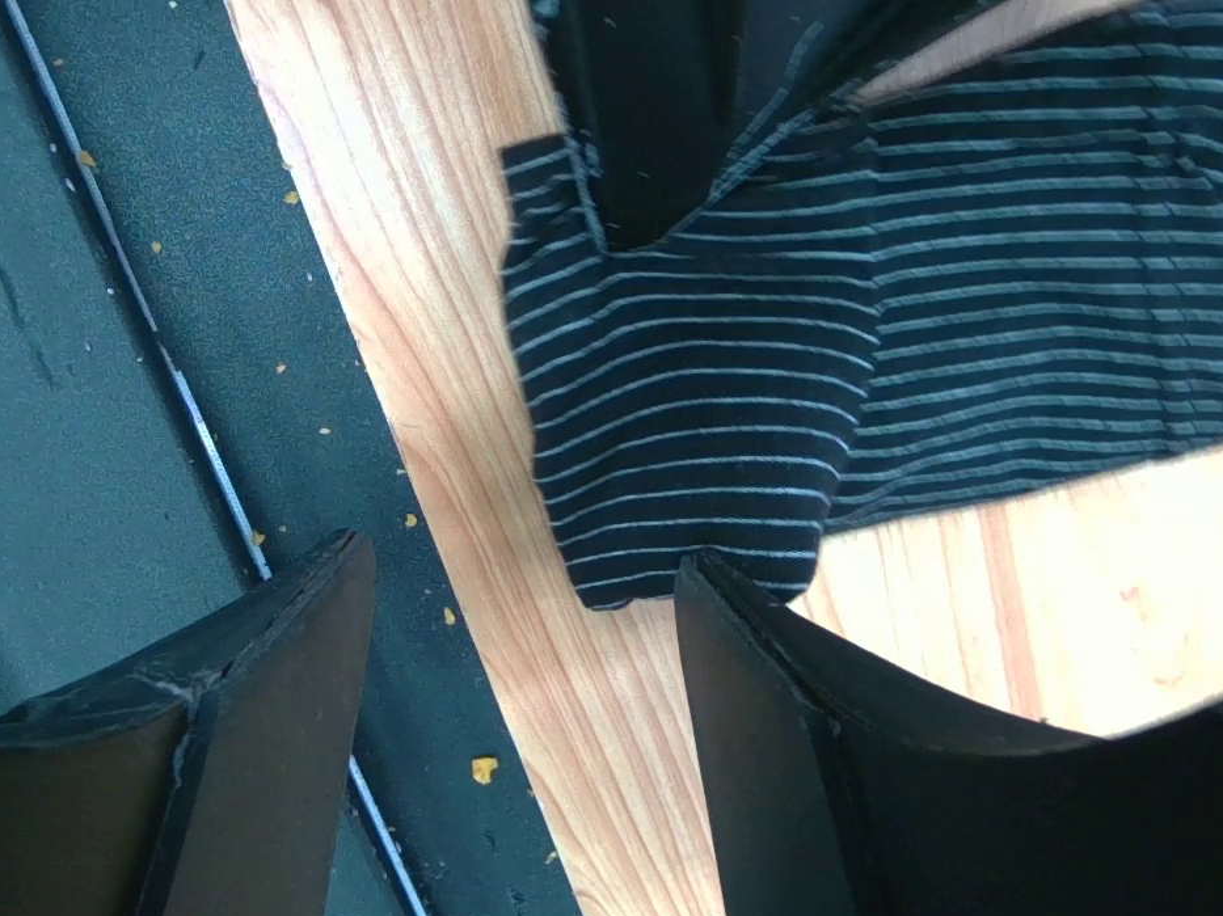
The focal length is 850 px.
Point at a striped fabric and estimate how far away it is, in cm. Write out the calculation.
Position in the image: (930, 329)
Opposite edges: (892, 101), (982, 499)
Apparent size = √((982 - 892)² + (499 - 101)²) = 408 px
Actual size ≈ 9.2 cm
Depth = focal length · actual size / apparent size = 850 · 9.2 / 408 = 19.2 cm
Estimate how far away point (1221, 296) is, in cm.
19.2
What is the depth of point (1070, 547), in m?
0.209
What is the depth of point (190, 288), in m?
0.182
